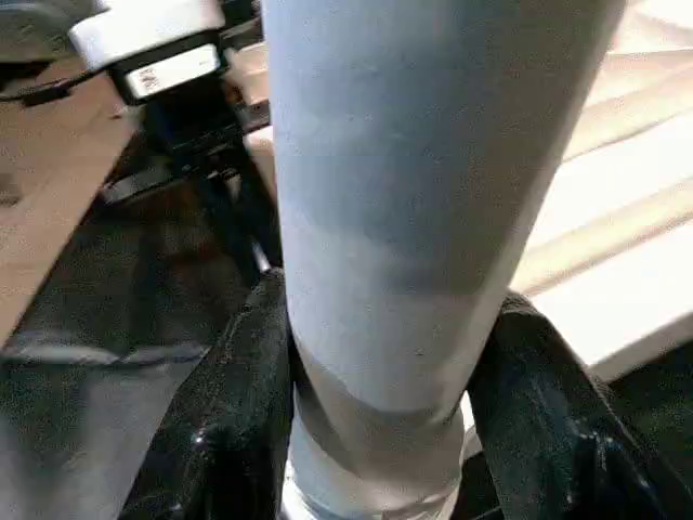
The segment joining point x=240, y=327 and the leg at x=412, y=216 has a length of four centimetres.
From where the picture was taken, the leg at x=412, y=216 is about five centimetres away.
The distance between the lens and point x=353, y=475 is nine centimetres.
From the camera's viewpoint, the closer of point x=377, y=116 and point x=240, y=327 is point x=377, y=116.
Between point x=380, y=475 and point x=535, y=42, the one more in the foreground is point x=535, y=42.
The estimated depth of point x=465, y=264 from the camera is five centimetres.
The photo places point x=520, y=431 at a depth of seven centimetres.
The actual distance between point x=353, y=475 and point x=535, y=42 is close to eight centimetres.
